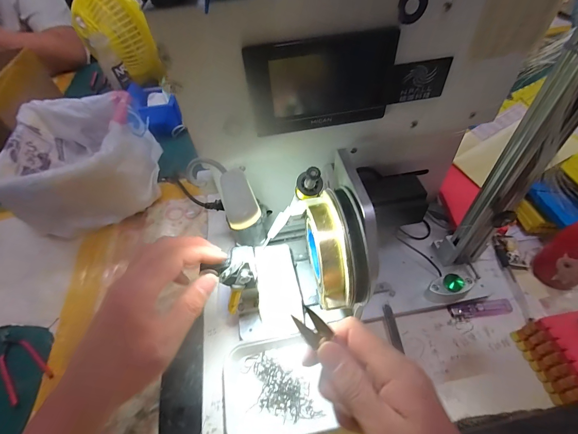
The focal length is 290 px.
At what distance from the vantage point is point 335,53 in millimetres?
260

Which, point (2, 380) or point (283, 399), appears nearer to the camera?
point (283, 399)

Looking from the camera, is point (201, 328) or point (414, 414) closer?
point (414, 414)

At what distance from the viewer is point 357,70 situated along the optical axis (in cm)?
27.2

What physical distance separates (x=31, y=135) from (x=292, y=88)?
0.613 meters

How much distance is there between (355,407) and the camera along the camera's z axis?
0.203 meters

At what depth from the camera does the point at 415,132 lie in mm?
351

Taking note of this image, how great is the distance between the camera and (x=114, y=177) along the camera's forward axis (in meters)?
0.479

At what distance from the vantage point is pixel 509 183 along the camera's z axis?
1.006ft

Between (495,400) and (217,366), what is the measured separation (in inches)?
13.08

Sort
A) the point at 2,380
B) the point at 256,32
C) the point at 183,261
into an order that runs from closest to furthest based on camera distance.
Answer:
1. the point at 256,32
2. the point at 183,261
3. the point at 2,380

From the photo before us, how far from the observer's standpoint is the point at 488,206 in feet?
1.084

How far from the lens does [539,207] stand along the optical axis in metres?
0.450

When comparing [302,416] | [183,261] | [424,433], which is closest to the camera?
[424,433]

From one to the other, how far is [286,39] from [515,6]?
209 mm

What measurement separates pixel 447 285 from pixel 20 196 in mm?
655

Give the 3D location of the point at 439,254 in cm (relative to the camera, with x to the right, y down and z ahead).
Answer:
(22.2, 5.5, 43.0)

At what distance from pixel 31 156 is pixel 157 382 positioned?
0.496 m

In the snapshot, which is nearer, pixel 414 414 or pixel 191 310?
pixel 414 414

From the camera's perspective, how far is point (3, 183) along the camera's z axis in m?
0.462

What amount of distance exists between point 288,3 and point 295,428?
1.360ft

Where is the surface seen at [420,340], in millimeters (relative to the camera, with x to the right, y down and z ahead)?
(172, 162, 382)

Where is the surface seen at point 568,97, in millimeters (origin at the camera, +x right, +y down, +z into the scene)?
(221, -94, 231)
